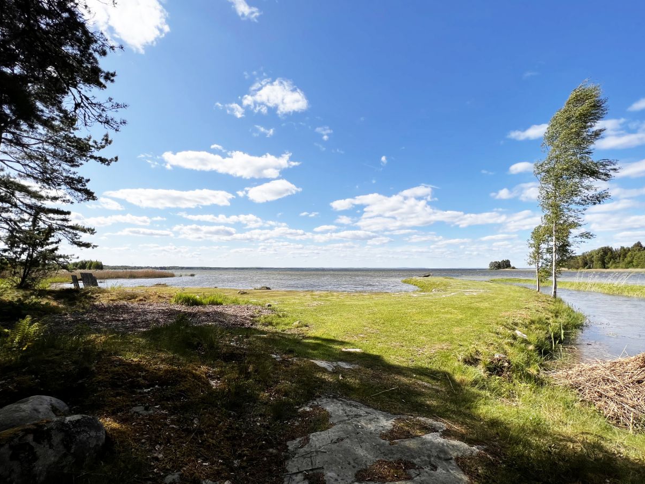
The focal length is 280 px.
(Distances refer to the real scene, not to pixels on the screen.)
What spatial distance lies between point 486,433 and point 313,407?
123 inches

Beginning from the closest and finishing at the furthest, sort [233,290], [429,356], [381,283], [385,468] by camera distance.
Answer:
1. [385,468]
2. [429,356]
3. [233,290]
4. [381,283]

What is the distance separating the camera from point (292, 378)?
660cm

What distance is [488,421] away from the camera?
18.8 ft

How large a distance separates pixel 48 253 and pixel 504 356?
26264 mm

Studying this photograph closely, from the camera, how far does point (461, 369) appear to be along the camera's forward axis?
9.20m

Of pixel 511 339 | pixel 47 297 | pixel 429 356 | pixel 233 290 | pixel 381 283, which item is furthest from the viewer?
pixel 381 283

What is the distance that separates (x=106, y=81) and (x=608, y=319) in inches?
1293

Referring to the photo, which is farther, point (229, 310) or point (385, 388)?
point (229, 310)

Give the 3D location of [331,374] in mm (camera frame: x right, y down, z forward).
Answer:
(236, 3472, 7365)

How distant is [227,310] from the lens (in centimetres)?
1696

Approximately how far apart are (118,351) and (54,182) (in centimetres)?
1669

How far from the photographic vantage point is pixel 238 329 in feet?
39.0

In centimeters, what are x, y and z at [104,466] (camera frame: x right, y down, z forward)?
(-237, 244, 300)

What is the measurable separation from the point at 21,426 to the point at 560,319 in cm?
2547

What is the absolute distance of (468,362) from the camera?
10.1 meters

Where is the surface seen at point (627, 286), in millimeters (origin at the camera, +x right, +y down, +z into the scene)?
(40462, 5998, 37932)

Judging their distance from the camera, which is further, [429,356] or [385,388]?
[429,356]

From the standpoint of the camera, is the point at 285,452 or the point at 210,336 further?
the point at 210,336

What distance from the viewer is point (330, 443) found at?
165 inches

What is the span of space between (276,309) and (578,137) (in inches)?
1279

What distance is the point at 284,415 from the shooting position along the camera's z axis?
5.06 metres

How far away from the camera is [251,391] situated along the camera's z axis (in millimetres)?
5626
